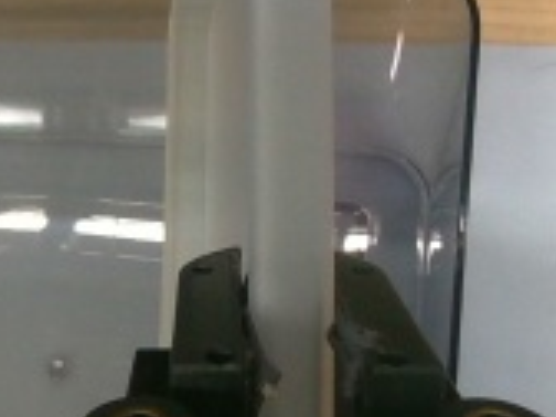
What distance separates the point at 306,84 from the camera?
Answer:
8.4 centimetres
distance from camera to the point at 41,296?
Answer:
23.5 centimetres
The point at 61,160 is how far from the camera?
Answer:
25.1 centimetres
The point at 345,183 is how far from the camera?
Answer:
23.4 centimetres
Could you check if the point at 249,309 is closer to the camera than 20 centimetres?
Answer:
yes
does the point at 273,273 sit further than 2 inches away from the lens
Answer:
yes
